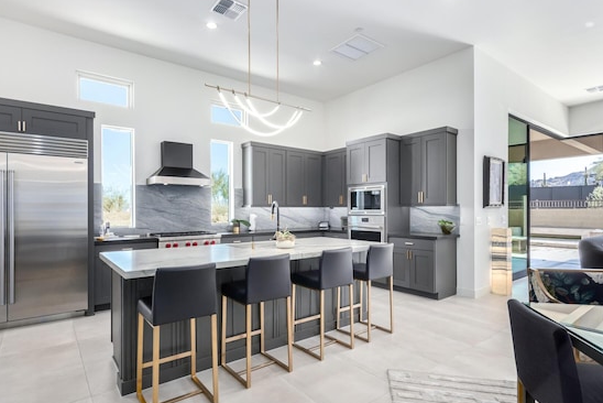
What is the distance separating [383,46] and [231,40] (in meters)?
2.19

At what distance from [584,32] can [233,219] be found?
227 inches

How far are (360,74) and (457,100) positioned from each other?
1705 millimetres

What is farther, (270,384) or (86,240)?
(86,240)

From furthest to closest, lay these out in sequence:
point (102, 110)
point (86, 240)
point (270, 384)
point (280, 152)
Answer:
point (280, 152), point (102, 110), point (86, 240), point (270, 384)

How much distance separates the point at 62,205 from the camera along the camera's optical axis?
380cm

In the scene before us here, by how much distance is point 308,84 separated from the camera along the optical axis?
648 cm

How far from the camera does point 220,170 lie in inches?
237

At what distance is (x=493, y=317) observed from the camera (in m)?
4.12

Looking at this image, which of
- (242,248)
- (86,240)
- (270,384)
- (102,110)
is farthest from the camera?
(102,110)

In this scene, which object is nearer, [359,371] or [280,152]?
[359,371]

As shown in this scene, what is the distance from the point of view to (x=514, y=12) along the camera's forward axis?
13.7 ft

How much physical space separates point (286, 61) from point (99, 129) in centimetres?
301

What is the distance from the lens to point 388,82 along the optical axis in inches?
247

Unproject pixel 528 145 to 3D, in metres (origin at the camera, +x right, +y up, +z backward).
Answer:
(4.28, 1.05, -6.59)

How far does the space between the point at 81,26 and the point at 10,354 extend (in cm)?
387

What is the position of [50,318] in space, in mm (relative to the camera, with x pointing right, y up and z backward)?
(-2942, -1369, -3800)

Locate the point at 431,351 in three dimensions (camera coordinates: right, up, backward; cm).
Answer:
(118, -137, -311)

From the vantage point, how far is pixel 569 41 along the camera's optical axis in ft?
16.1

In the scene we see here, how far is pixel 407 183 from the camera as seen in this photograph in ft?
18.6

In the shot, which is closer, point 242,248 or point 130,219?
point 242,248

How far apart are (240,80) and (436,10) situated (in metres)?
3.44

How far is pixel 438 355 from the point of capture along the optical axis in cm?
304
